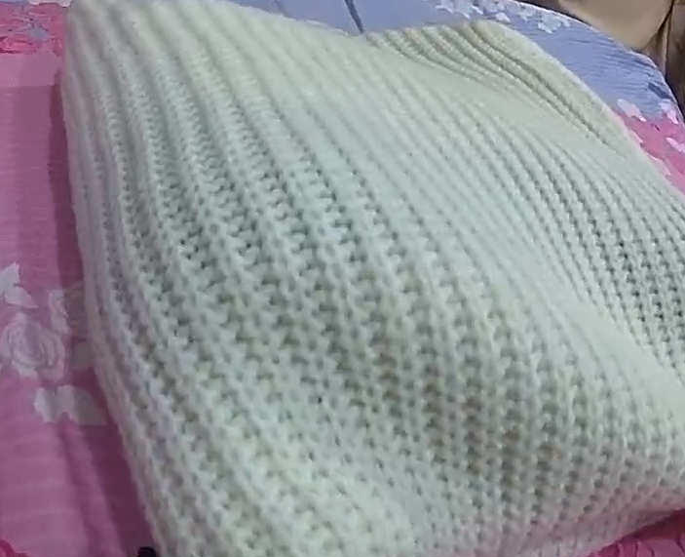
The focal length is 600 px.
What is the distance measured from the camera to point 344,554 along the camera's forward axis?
9.5 centimetres

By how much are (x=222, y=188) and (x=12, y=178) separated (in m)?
0.098

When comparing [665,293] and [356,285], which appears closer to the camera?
[356,285]

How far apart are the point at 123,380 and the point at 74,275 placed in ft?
0.183

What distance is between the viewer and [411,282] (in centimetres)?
12.0

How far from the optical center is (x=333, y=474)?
0.105m

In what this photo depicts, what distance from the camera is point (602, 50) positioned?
1.959 ft

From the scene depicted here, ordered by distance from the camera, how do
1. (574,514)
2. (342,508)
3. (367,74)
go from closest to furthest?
(342,508)
(574,514)
(367,74)

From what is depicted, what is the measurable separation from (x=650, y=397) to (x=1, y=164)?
0.686ft

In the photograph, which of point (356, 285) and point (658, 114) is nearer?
point (356, 285)

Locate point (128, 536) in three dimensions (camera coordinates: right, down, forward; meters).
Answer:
(-0.044, 0.053, 0.111)

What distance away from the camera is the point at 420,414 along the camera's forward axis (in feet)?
0.375

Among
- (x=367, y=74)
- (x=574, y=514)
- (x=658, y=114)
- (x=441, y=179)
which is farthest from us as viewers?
(x=658, y=114)

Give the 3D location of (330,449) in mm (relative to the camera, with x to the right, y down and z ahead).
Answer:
(-2, 31, 108)

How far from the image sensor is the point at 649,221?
6.63 inches

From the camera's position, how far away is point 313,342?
11.6 centimetres

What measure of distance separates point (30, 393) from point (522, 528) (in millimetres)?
117

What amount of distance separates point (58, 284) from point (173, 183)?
4.9cm

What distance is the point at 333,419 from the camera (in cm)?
11.1

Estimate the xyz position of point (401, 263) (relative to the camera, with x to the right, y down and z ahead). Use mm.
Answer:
(12, -3, 121)

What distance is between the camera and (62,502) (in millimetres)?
111

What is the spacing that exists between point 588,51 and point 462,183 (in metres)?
0.548

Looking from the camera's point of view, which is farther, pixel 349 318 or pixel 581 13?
pixel 581 13
